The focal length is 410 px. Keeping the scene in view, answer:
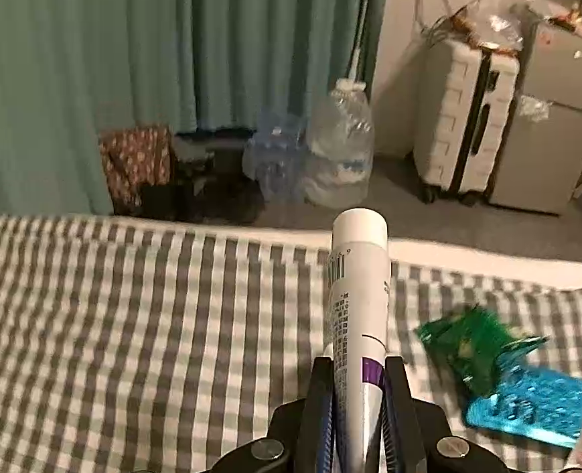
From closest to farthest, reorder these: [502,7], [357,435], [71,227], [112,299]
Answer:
[357,435] < [112,299] < [71,227] < [502,7]

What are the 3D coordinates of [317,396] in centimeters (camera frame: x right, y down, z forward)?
(0.6, 3.7, 9.1)

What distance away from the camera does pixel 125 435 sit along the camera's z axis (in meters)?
0.227

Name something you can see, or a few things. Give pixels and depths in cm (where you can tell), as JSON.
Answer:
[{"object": "checked cloth", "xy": [70, 343], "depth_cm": 27.7}, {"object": "green wrapper", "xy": [472, 343], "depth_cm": 25.0}, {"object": "purple band", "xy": [372, 372]}, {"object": "white suitcase", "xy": [462, 122], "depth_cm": 138.0}, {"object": "small fridge", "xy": [559, 108], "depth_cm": 128.0}]

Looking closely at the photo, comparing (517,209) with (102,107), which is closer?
(102,107)

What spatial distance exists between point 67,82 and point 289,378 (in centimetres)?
113.1

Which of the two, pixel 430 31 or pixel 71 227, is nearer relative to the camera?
pixel 71 227

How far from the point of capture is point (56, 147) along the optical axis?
1021 millimetres

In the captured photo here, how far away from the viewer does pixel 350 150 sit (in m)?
1.386

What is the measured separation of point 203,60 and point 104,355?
71.52 inches

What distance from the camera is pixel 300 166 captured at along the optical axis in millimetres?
1489

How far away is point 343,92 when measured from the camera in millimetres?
1326

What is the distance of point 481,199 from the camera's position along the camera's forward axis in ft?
5.286

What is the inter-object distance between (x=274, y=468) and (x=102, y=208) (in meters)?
1.420

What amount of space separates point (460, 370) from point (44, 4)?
1.189m

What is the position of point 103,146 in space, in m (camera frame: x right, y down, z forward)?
(-0.700, -0.335, 1.395)

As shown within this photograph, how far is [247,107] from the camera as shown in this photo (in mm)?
1962

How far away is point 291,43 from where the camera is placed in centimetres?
175.5
